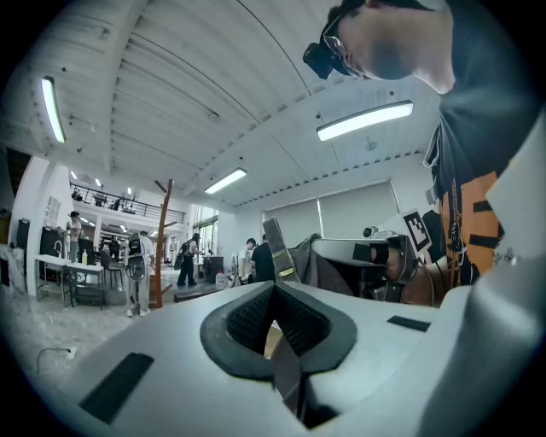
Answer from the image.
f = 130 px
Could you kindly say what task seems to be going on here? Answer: Someone seems to be working with a gripper device at close range in a large indoor space, though the exact task isn't clear.
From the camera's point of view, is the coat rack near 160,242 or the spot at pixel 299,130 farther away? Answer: the spot at pixel 299,130
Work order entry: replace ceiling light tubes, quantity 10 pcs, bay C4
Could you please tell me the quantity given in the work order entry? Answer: 10 pcs
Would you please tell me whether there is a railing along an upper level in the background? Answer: Yes, there is a railing along an upper level on the left.
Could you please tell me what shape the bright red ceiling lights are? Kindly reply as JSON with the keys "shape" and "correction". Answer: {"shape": "long and narrow", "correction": "The ceiling lights are white, not bright red."}
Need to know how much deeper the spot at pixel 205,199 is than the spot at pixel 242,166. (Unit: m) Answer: around 1.14 meters
